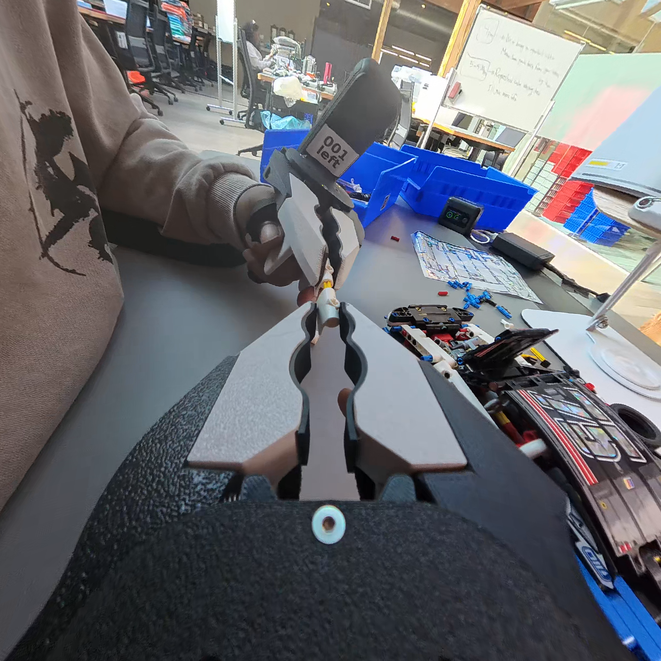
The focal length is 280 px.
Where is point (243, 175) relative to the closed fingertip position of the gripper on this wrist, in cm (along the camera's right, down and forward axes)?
(-8.8, -14.3, 12.9)

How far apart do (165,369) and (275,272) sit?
0.121 m

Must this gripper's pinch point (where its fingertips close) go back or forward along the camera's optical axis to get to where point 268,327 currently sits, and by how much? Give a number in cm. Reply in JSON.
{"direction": "forward", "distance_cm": 11.6}

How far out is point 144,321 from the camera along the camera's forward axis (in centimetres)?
24.0

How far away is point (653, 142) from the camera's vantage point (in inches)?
11.42

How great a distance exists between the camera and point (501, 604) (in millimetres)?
41

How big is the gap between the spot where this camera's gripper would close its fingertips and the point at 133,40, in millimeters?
4922

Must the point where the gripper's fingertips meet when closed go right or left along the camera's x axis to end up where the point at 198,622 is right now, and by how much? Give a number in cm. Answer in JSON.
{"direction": "left", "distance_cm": 1.9}

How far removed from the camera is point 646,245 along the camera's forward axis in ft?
13.462

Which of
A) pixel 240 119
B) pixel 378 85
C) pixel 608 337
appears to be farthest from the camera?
pixel 240 119

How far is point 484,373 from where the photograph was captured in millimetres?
211

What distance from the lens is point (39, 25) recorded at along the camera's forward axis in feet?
0.580

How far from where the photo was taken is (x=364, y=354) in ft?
0.319

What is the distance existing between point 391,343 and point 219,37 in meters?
5.589

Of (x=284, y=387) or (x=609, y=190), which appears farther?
(x=609, y=190)

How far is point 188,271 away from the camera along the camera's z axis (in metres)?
0.304

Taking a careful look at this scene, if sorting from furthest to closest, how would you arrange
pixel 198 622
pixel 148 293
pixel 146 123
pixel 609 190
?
pixel 609 190, pixel 146 123, pixel 148 293, pixel 198 622

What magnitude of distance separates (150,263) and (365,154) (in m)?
0.559

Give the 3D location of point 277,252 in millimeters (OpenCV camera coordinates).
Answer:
(-39, -57, 203)

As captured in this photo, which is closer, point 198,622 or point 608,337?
point 198,622

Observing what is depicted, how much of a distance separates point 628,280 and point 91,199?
1.855 ft

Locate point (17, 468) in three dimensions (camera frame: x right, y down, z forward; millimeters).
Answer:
(-163, 72, 144)

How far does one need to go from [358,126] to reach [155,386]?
255 mm

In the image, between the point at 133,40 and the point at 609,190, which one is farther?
the point at 133,40

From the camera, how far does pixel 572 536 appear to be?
0.446ft

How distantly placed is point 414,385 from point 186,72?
6.895 meters

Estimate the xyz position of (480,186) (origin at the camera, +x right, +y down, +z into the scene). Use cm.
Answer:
(33.5, -32.2, 61.9)
